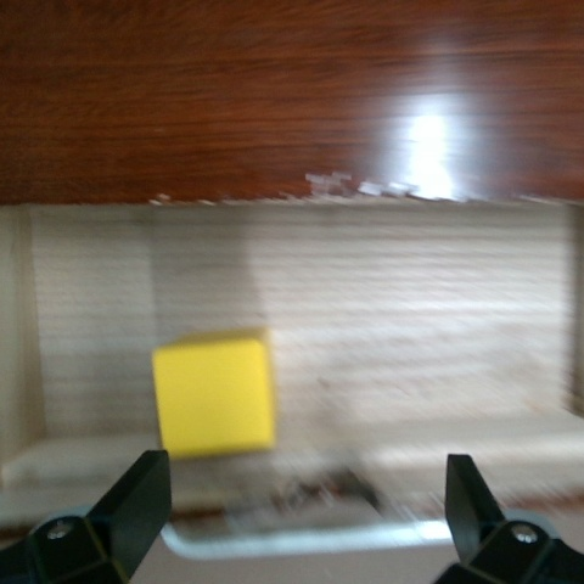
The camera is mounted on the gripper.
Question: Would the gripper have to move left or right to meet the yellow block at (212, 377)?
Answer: left

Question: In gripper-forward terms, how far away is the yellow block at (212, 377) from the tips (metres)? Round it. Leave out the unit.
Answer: 0.04

